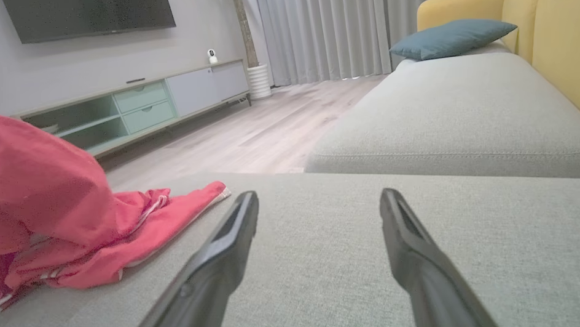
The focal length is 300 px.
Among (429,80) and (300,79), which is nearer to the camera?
(429,80)

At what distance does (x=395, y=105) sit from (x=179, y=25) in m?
2.866

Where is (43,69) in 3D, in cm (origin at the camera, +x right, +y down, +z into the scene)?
(-161.1, -61.2, 208.9)

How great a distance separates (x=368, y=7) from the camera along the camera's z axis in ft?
11.105

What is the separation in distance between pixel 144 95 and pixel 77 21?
0.628 metres

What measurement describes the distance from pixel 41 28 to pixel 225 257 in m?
2.605

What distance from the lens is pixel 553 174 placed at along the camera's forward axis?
1.404 ft

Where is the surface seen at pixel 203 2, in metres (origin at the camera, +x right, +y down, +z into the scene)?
(-0.885, -1.661, 3.247)

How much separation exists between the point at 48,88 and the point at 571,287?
2700 millimetres

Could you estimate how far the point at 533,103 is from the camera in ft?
1.873

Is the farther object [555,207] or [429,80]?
[429,80]

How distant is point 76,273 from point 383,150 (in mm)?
491

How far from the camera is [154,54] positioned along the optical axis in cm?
279.1

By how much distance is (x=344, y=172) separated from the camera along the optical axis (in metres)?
0.603

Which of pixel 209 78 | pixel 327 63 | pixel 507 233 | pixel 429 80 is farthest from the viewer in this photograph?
pixel 327 63

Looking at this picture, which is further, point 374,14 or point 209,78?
point 374,14

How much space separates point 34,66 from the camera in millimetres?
2040

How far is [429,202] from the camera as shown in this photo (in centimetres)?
30.5

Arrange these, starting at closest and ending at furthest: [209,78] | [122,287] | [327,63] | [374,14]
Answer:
[122,287] → [209,78] → [374,14] → [327,63]

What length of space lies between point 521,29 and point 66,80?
275.3 centimetres

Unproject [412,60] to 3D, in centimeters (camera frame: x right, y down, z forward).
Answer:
(66.6, -56.1, 161.3)

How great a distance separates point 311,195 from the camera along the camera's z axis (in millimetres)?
383

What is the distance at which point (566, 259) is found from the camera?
7.57 inches
